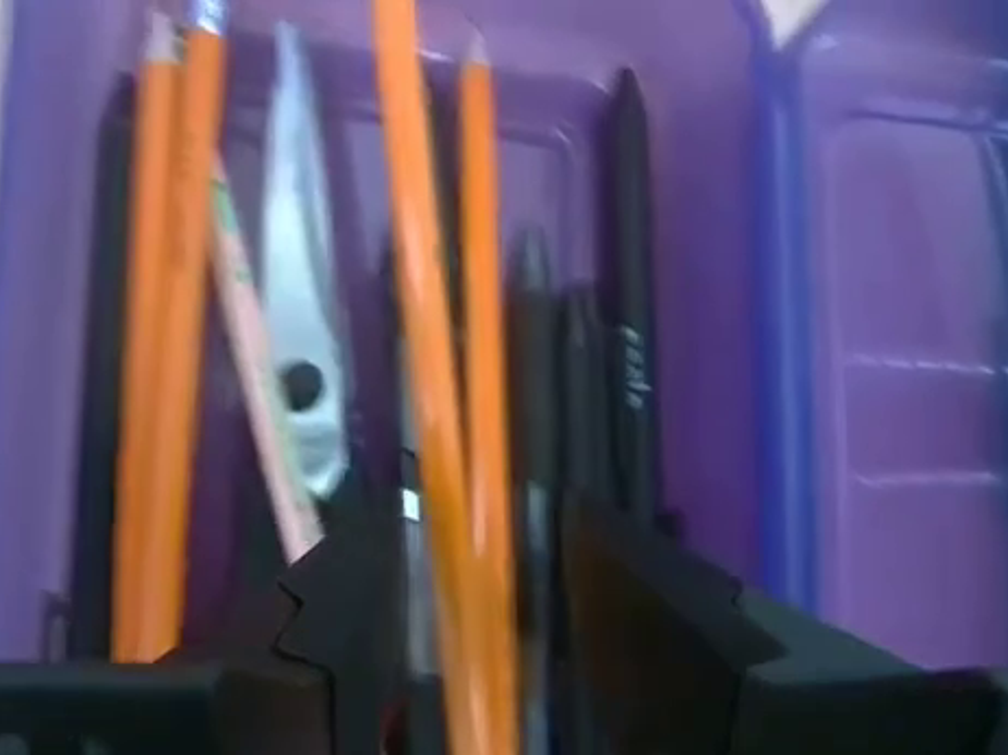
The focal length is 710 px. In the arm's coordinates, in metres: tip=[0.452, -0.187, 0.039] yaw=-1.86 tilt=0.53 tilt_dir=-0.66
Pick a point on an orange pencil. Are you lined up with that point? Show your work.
Orange pencil: at (426, 437)
Going straight down, the gripper lands at: (457, 513)
Offset right in the image: about -0.006 m
Offset up in the image: about 0.013 m
Image right, in the arm's axes = (cos(yaw), sin(yaw)) = (cos(-1.86), sin(-1.86)) = (-0.285, -0.958)
Image up, in the arm's axes = (-sin(yaw), cos(yaw)) = (0.958, -0.285)
Move = offset right * image right + offset up * image up = -0.006 * (-0.285, -0.958) + 0.013 * (0.958, -0.285) = (0.014, 0.002) m
Target = tip + move = (0.452, -0.187) + (0.014, 0.002) = (0.466, -0.185) m
Distance to move = sqrt(0.014^2 + 0.002^2) = 0.014 m
Lined up (within 0.02 m)? 0.014 < 0.02, so yes
